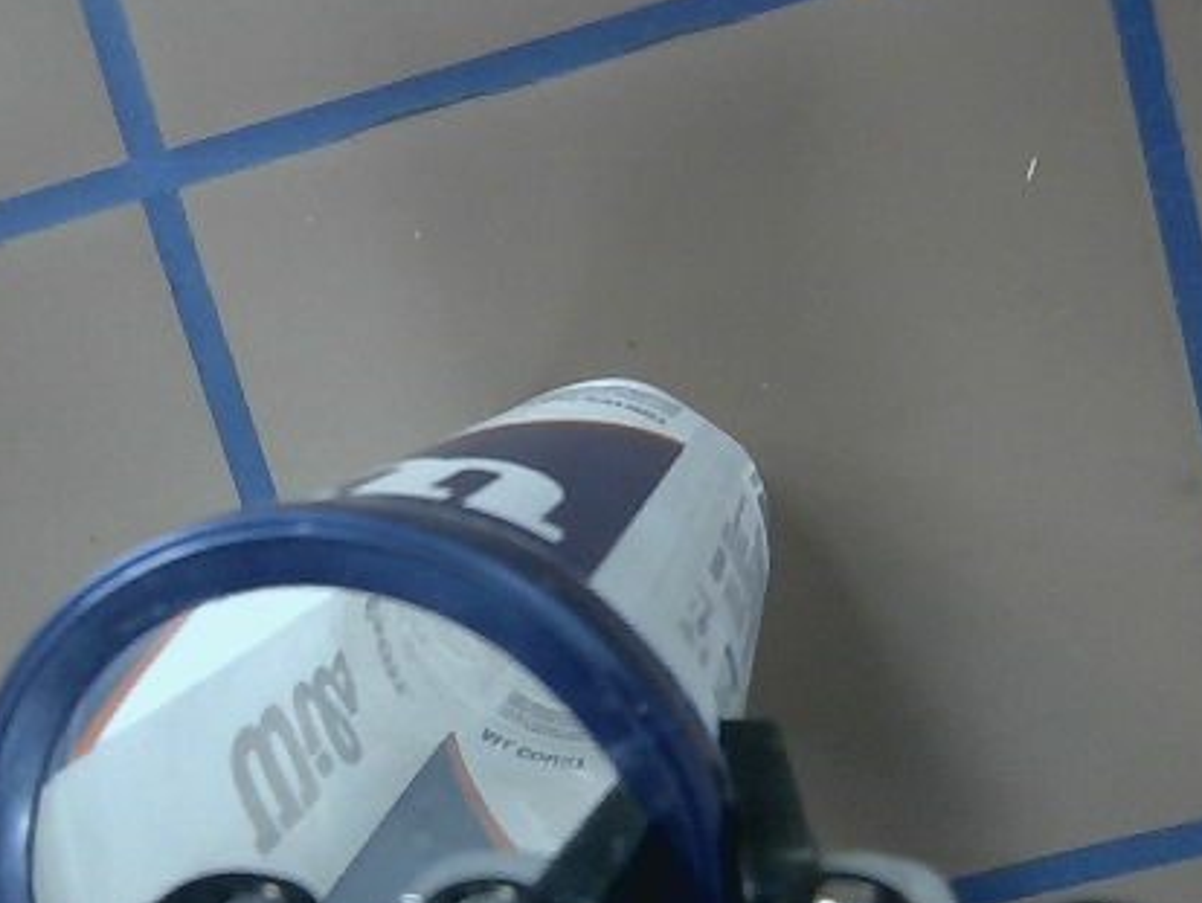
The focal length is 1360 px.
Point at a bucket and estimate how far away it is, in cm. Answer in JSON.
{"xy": [375, 692], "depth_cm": 19.5}
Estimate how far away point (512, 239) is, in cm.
34.0
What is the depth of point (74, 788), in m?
0.154
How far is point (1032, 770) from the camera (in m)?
0.353
